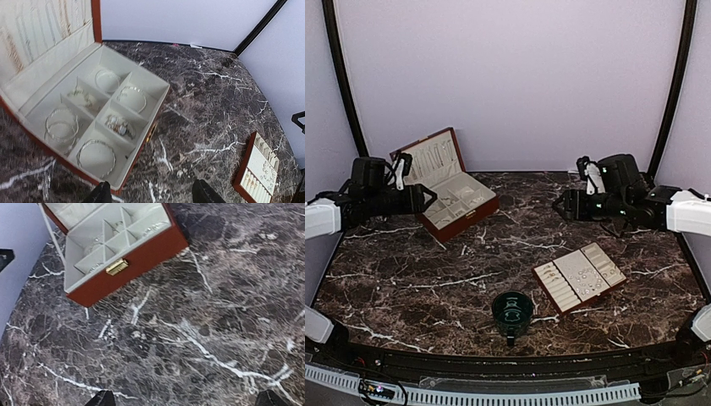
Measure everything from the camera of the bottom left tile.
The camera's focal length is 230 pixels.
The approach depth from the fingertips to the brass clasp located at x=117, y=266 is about 0.278 metres.
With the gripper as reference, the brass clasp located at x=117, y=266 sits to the left.
